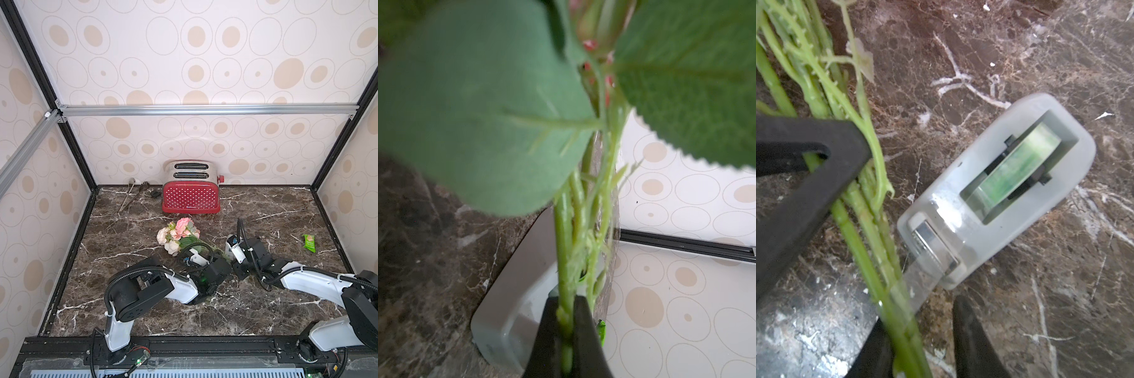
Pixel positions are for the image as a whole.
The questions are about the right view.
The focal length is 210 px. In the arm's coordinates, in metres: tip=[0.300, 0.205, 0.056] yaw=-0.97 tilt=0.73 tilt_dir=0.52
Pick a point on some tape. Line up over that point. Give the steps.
Tape: pixel (1076, 170)
Spot straight below the gripper: (921, 289)
Gap right in the picture ≈ 0.078 m
Gap up in the picture ≈ 0.061 m
Picture right, in the arm's axes = (cos(yaw), sin(yaw)) = (cos(-0.97), sin(-0.97)) = (0.565, -0.825)
Picture up, in the arm's axes = (-sin(yaw), cos(yaw)) = (0.825, 0.565)
Move = gap right * picture right + gap up * picture up = 0.078 * (0.565, -0.825) + 0.061 * (0.825, 0.565) = (0.094, -0.030) m
Target = tip + move = (0.300, 0.205) + (0.094, -0.030) = (0.394, 0.175) m
Distance to move = sqrt(0.094^2 + (-0.030)^2) = 0.099 m
Lined up already (within 0.02 m)? 0.099 >= 0.02, so no
